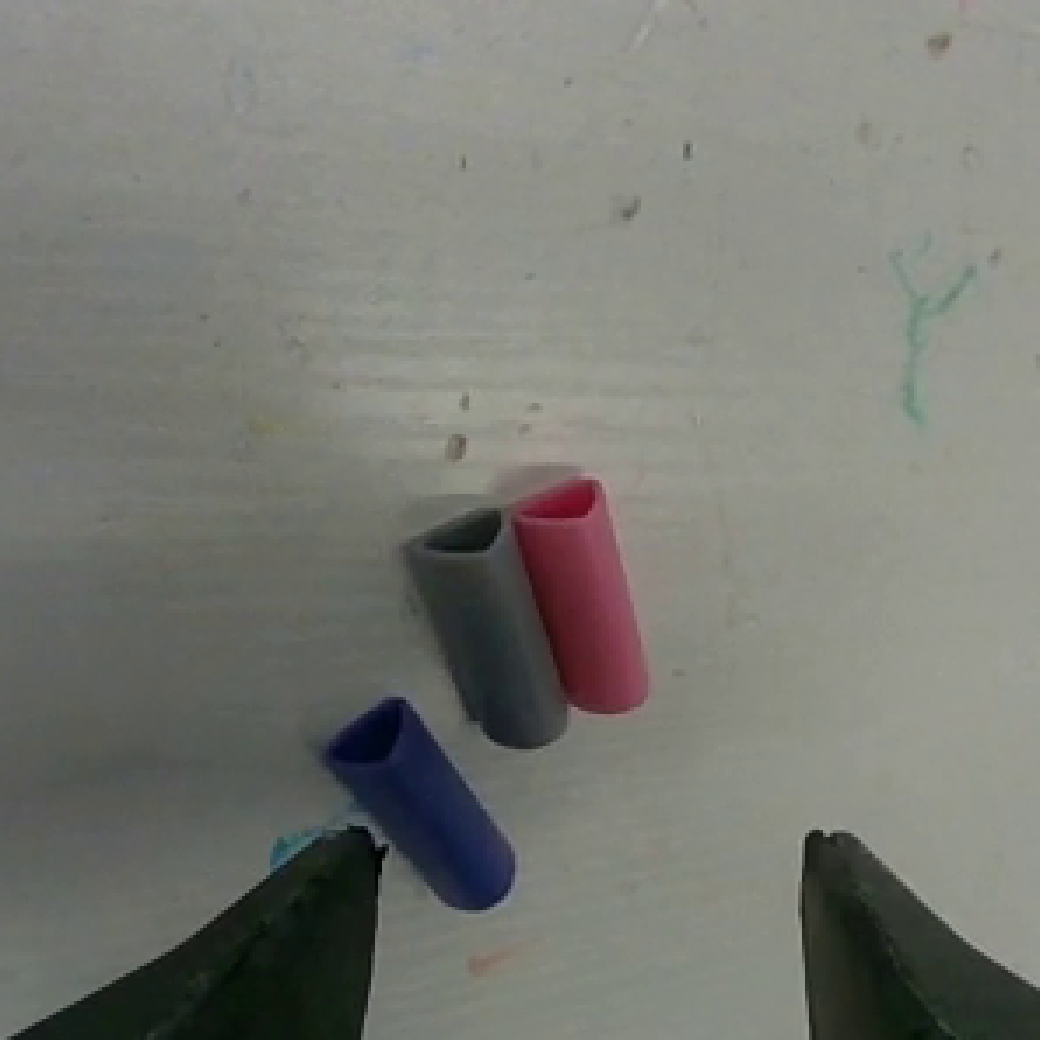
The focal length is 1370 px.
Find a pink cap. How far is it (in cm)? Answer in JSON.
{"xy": [565, 530], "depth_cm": 17.0}
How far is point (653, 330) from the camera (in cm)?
17.6
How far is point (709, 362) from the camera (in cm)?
18.2
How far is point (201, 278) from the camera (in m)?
0.148
